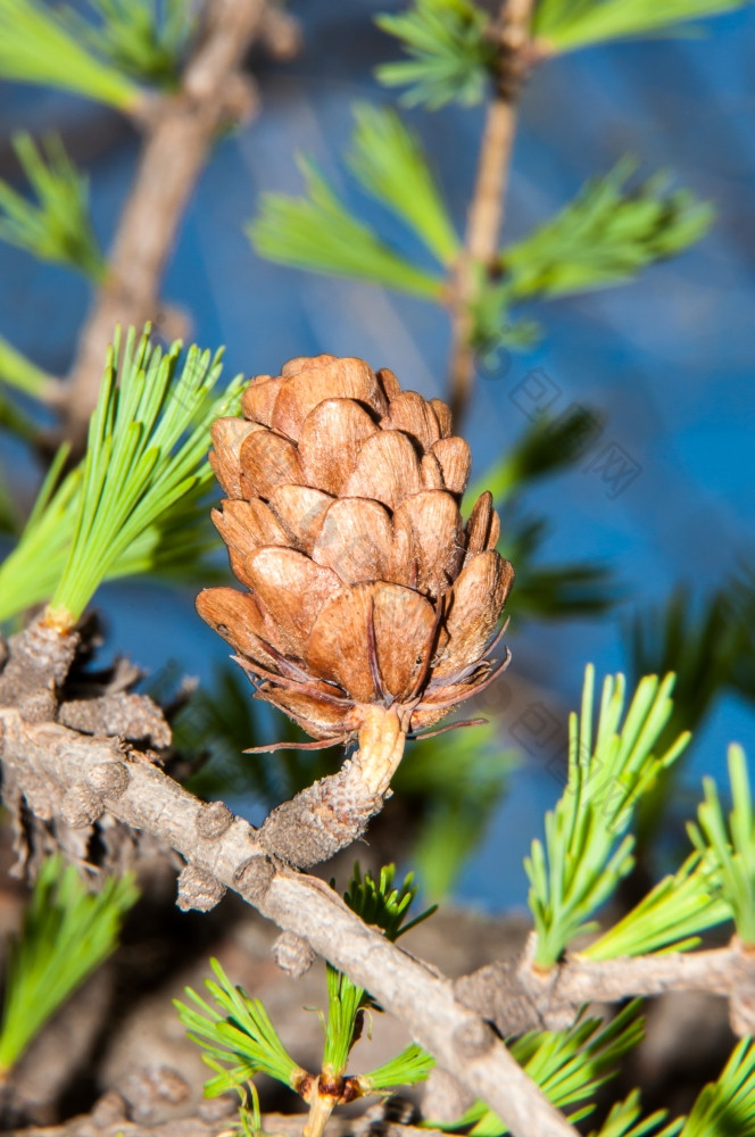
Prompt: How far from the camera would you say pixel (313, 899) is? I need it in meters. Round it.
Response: around 0.09 metres

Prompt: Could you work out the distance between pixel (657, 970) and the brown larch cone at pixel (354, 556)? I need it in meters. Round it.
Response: around 0.03 metres

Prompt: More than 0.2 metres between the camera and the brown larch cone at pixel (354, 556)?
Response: no

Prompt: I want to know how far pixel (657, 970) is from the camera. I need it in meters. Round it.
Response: around 0.09 metres

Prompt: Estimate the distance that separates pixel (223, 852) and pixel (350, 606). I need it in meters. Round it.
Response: around 0.02 metres

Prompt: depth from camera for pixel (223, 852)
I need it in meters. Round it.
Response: around 0.10 metres

